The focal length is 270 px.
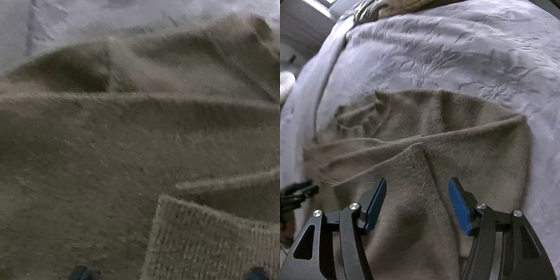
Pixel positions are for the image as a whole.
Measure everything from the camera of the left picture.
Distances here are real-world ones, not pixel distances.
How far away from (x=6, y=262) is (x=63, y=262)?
1.10 inches

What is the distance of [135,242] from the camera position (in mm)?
115

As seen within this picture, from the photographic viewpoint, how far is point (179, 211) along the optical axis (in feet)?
0.382

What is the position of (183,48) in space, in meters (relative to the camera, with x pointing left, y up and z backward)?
(-0.028, 0.062, -0.172)

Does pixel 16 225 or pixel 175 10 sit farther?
pixel 175 10

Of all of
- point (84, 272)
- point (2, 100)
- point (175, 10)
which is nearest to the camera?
point (84, 272)

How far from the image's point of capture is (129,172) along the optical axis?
128 mm

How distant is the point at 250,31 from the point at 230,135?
0.091 meters

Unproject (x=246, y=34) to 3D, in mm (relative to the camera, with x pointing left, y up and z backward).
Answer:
(-74, 81, -176)

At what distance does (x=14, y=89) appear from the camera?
14.0 centimetres

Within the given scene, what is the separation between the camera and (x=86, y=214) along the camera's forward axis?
11.6 cm

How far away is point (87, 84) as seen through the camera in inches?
5.96

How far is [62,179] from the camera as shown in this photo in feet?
0.399

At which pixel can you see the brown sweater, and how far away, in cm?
(87, 164), 12.7 cm

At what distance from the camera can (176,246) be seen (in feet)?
0.365

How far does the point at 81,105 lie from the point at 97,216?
0.191ft

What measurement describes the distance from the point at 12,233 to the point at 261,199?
0.127 metres

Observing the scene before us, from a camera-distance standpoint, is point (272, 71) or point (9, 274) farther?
point (272, 71)
